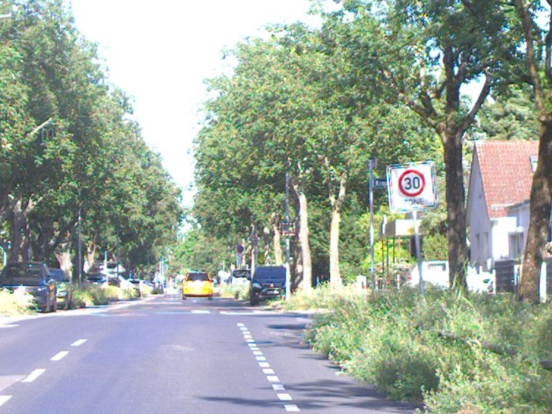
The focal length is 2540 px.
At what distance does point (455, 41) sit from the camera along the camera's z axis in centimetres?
4674

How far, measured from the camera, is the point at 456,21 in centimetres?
4173

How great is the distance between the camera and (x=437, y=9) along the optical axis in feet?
163

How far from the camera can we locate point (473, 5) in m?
41.5

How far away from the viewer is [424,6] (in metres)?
42.6

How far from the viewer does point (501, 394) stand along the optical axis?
21830 millimetres

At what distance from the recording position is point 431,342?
97.1ft

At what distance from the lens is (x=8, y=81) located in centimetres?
7480
